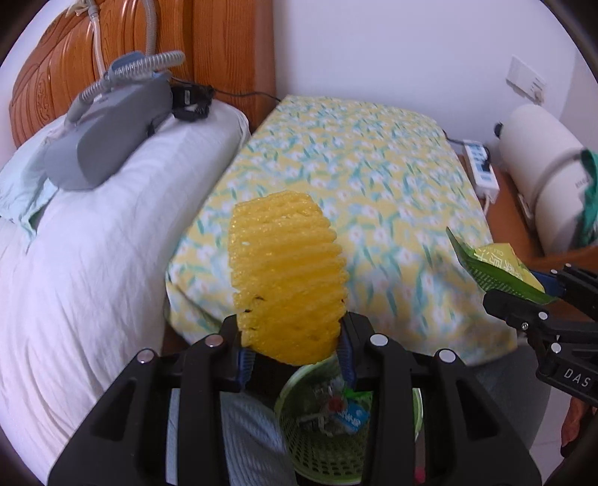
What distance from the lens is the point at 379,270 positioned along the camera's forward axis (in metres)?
0.21

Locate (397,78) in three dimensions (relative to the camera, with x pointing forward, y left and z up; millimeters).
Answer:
(424, -254, 412)

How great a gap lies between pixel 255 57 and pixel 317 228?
0.43 metres

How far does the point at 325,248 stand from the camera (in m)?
0.10

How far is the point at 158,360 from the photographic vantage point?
0.209 feet

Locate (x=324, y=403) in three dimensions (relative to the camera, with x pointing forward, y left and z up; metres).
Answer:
(0.463, -0.072, -0.391)

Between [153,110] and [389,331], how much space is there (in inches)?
18.63

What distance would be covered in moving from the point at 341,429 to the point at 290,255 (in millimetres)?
579

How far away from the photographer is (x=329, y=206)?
0.27 m

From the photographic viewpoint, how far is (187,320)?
0.755ft

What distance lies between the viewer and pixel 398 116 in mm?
438

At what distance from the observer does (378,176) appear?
0.991ft

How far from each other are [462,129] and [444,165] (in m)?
0.32

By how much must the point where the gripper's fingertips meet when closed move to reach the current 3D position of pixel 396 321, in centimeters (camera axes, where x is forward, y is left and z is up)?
(6.0, -9.4, -3.7)

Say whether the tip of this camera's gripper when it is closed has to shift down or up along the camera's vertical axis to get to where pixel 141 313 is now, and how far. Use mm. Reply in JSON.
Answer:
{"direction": "down", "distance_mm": 35}

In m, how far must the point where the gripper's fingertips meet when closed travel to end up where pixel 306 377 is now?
0.34

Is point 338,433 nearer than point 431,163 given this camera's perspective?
No

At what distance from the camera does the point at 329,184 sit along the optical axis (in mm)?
289

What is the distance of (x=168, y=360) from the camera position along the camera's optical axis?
6.9 centimetres

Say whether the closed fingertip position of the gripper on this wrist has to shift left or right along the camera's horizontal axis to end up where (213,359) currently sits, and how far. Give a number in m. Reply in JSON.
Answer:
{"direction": "left", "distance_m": 0.028}

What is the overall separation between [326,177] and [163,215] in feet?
0.69

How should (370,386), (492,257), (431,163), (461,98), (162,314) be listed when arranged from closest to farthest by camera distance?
(370,386) < (492,257) < (162,314) < (431,163) < (461,98)

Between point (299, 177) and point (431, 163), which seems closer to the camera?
point (299, 177)

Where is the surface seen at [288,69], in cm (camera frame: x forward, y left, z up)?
(46.3, 1.8, 44.2)

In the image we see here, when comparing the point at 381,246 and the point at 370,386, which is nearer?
the point at 370,386

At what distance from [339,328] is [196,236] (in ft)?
0.65

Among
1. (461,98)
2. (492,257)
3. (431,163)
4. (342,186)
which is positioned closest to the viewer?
(492,257)
